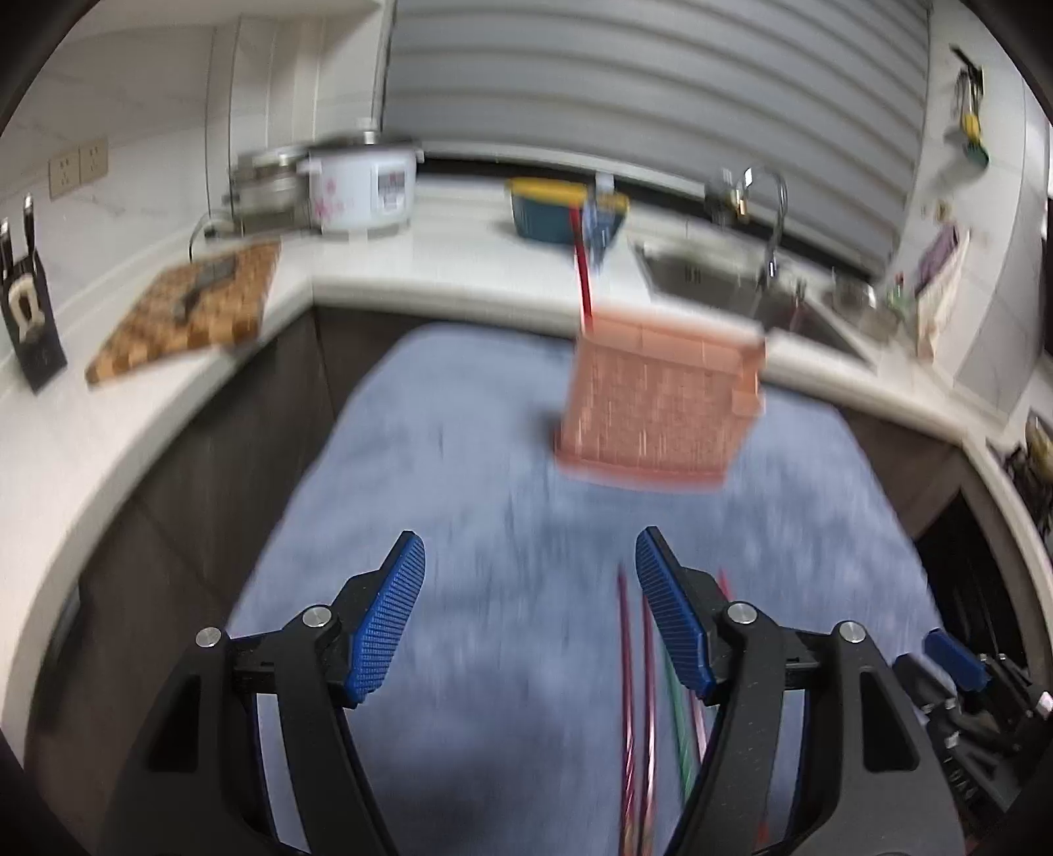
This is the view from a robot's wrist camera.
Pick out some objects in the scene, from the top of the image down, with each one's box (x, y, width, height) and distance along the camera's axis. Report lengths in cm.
1. white rice cooker: [299, 131, 124, 103], 64.5 cm
2. silver faucet: [734, 164, 54, 127], 89.7 cm
3. clear plastic bottle: [582, 173, 35, 95], 64.1 cm
4. stainless steel sink: [637, 248, 228, 114], 97.2 cm
5. pink plastic basket: [555, 313, 210, 174], 32.8 cm
6. green chopstick: [663, 645, 33, 162], 18.9 cm

